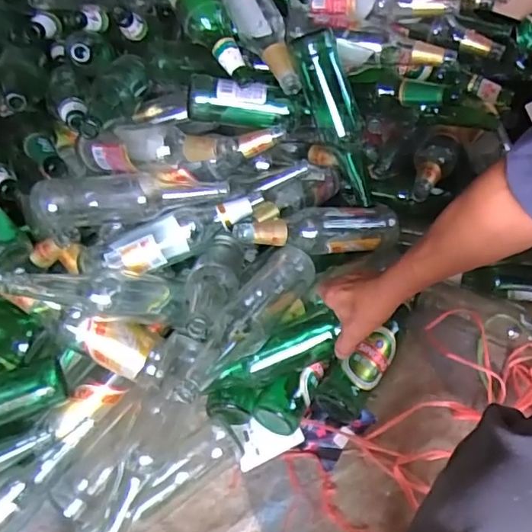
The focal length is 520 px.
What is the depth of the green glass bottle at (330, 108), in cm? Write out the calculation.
Edge pixels: (308, 33), (365, 207)
Real size ≈ 27.4 cm
Size in pixels = sqrt((365 - 308)^2 + (207 - 33)^2) = 183 px
Depth = focal length * real size / size in pixels = 520 * 27.4 / 183 = 77.9 cm
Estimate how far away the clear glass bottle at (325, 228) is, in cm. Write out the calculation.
Edge pixels: (231, 232), (399, 229)
Real size ≈ 25.0 cm
Size in pixels = sqrt((399 - 231)^2 + (232 - 229)^2) = 168 px
Depth = focal length * real size / size in pixels = 520 * 25.0 / 168 = 77.4 cm
